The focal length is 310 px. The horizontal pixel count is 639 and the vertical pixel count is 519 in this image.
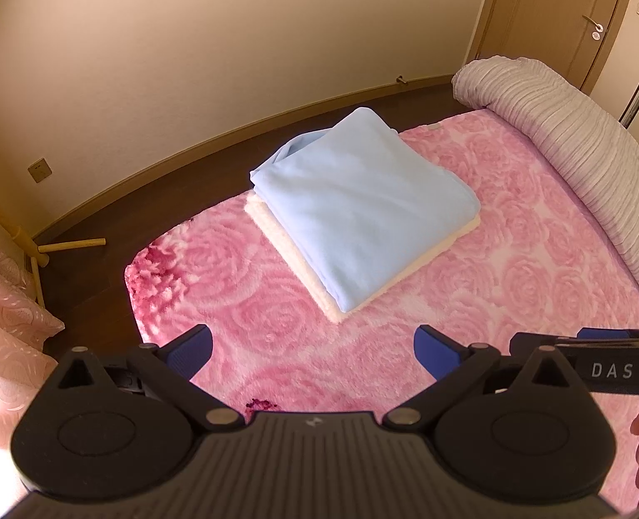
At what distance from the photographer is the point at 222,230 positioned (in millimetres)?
453

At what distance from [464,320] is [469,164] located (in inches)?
14.23

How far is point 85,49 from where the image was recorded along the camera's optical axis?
606 mm

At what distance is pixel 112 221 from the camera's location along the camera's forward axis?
1124 millimetres

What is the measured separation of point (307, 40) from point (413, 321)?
126.8cm

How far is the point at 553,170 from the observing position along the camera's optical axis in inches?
25.12

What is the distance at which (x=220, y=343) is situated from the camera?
370 mm

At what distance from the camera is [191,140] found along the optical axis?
121.5 centimetres

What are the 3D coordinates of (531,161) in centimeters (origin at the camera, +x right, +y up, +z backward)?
(55.6, 25.2, -64.2)

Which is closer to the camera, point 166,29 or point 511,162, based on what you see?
point 511,162

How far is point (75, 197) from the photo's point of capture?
1.006m

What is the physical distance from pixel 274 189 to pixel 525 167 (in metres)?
0.639

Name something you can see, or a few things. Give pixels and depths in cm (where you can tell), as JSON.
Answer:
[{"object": "folded cream garment", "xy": [303, 274], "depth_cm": 40.0}, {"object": "dark floor", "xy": [153, 194], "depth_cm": 120.7}, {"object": "pink curtain", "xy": [11, 319]}, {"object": "folded light blue garment", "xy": [361, 203], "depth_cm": 38.0}, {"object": "rolled grey ribbed quilt", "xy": [569, 145], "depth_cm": 56.1}, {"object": "pink rose-patterned bedspread", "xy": [507, 278], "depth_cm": 47.9}]

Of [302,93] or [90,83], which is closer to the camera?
[90,83]

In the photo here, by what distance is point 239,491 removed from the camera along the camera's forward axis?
40 mm

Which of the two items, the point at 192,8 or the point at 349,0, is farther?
the point at 349,0

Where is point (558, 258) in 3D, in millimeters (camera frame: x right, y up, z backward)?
(507, -1, -514)

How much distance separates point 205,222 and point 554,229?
0.716m
